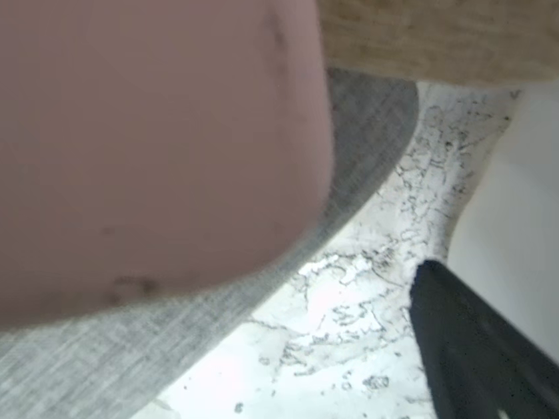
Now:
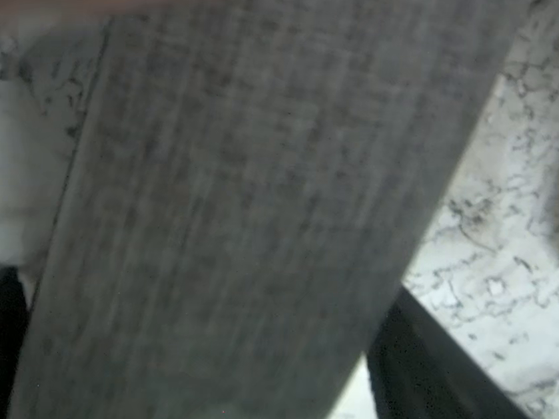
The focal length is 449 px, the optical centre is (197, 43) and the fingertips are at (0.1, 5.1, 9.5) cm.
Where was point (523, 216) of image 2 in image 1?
[418, 258]
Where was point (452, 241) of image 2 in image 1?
[368, 280]
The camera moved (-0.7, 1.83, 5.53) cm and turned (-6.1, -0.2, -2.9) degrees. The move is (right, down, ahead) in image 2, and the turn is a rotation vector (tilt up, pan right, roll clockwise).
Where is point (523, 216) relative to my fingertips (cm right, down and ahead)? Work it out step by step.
Same point in image 1: (418, 258)
Lens distortion: small
Without the rotation = (418, 258) rotated by (6.1, 0.2, 2.9) degrees = (401, 212)
Disparity in x = 401 - 523 = -122 px
Pixels from centre = 401 - 197 = 204 px
Depth = (focal length × move right - pixels from centre × move ahead) / disparity = (449 × (-0.7) - 204 × 5.53) / (-122) = (-314.3 - 1128.12) / (-122) = -1442.42 / (-122) = 11.8 cm
Right of the camera ≈ 8.6 cm
Down from the camera ≈ 4.2 cm
Offset = (right, down, depth) - fingertips = (8.6, 4.2, 11.8) - (0.1, 5.1, 9.5) = (8.5, -0.9, 2.3) cm
Would closing now pinch that exact spot? no
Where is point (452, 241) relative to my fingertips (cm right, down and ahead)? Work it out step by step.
Same point in image 1: (368, 280)
Lens distortion: small
Without the rotation = (368, 280) rotated by (6.1, 0.2, 2.9) degrees = (351, 230)
Disparity in x = 351 - 452 = -101 px
Pixels from centre = 351 - 197 = 154 px
Depth = (focal length × move right - pixels from centre × move ahead) / disparity = (449 × (-0.7) - 154 × 5.53) / (-101) = (-314.3 - 851.62) / (-101) = -1165.92 / (-101) = 11.5 cm
Right of the camera ≈ 6.5 cm
Down from the camera ≈ 4.8 cm
Offset = (right, down, depth) - fingertips = (6.5, 4.8, 11.5) - (0.1, 5.1, 9.5) = (6.4, -0.3, 2.0) cm
Would closing now pinch that exact spot? no
